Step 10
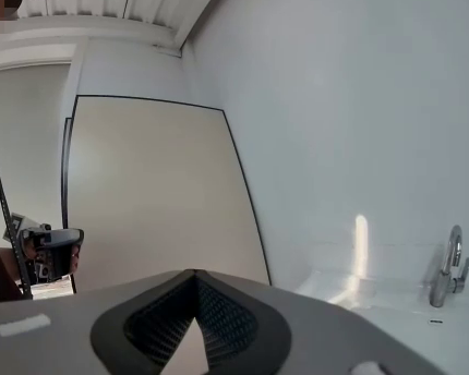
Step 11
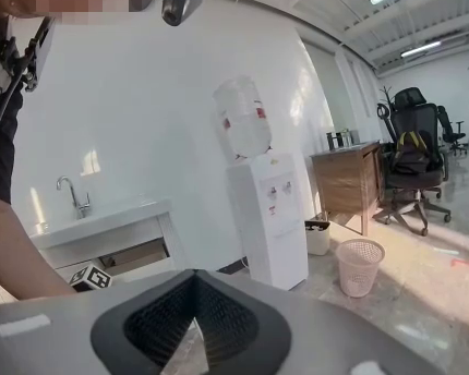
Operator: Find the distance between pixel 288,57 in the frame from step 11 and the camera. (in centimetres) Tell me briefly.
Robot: Estimated at 169.4 cm.
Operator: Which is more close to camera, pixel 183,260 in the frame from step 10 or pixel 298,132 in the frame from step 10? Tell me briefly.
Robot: Closer: pixel 183,260 in the frame from step 10
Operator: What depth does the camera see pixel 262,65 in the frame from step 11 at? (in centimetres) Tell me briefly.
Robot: About 146.7 cm from the camera.
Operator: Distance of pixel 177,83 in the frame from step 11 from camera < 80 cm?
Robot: no
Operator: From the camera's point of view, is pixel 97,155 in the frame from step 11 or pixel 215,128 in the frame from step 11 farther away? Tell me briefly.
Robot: Pixel 215,128 in the frame from step 11.
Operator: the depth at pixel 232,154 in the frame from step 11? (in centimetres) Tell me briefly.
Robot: Close to 126.0 cm.
